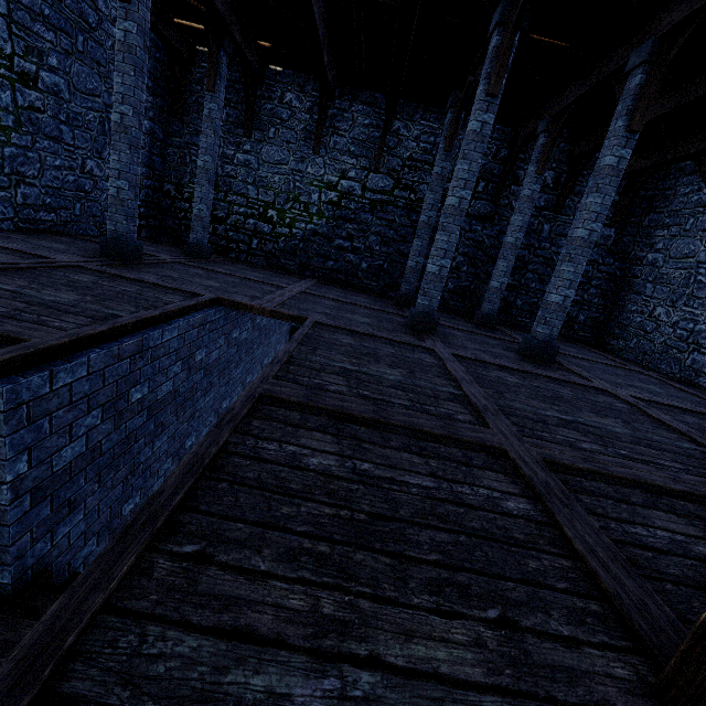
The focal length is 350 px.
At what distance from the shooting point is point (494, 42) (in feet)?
18.8

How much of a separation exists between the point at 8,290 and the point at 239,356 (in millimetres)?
3980

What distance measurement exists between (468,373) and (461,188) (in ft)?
11.7

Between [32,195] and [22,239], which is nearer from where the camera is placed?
[22,239]

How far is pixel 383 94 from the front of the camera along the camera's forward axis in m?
11.0

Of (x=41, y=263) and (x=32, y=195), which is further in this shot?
(x=32, y=195)

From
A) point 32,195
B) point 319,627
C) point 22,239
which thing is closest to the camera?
point 319,627

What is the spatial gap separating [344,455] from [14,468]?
7.81ft

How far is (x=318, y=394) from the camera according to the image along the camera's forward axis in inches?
115

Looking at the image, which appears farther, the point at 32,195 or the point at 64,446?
the point at 32,195

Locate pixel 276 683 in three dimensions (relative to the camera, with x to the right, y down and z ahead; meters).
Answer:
(-0.22, 0.95, 1.01)

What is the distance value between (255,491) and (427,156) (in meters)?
12.3

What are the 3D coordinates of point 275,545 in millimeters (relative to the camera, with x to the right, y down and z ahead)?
(-321, 796, 1459)

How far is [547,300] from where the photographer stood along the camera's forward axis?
272 inches

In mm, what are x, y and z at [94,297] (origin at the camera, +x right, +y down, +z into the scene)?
(-3077, -663, 4199)

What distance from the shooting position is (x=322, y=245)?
1220 cm

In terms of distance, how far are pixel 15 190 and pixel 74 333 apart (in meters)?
7.06

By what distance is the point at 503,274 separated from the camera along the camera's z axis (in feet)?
32.3

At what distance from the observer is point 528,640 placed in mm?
1318

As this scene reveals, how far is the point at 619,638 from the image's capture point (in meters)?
1.42

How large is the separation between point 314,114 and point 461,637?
521 inches

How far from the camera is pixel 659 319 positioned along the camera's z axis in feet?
33.6

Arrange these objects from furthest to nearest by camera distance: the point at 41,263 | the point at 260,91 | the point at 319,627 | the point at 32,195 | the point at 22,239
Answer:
the point at 260,91 > the point at 32,195 > the point at 22,239 > the point at 41,263 > the point at 319,627
